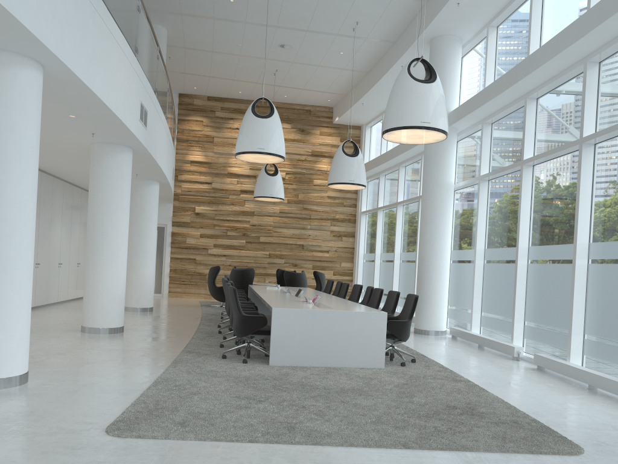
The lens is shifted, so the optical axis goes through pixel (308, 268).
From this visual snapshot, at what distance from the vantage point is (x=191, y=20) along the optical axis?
39.9 feet

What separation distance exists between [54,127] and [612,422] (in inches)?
312

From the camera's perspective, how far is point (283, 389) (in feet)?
17.9

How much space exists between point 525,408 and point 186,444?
134 inches

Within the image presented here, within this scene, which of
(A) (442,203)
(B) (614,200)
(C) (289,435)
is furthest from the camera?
(A) (442,203)

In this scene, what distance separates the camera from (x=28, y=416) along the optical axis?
4.18m

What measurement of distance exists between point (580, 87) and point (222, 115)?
12.4m

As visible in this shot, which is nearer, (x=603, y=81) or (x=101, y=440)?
(x=101, y=440)

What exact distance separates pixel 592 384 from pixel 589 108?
3.63 m

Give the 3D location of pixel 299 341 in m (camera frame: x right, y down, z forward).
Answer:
(-0.12, 0.92, 6.78)

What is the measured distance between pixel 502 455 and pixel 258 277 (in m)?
14.5

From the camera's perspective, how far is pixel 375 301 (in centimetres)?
910

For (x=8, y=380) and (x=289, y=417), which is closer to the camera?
(x=289, y=417)

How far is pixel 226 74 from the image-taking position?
15551 mm

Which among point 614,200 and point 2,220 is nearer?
point 2,220

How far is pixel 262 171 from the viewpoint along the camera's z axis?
48.8 ft

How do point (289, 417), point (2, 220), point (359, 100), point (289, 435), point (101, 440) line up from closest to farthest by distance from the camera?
point (101, 440) → point (289, 435) → point (289, 417) → point (2, 220) → point (359, 100)

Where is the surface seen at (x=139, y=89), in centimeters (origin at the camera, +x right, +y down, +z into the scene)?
(-258, -273, 816)

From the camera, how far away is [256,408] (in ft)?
15.4

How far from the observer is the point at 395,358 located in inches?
307

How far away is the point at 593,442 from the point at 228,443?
2903mm

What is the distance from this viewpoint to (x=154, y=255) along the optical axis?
41.8 feet

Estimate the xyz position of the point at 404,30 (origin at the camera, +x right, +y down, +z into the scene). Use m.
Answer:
(2.16, -5.38, 12.07)
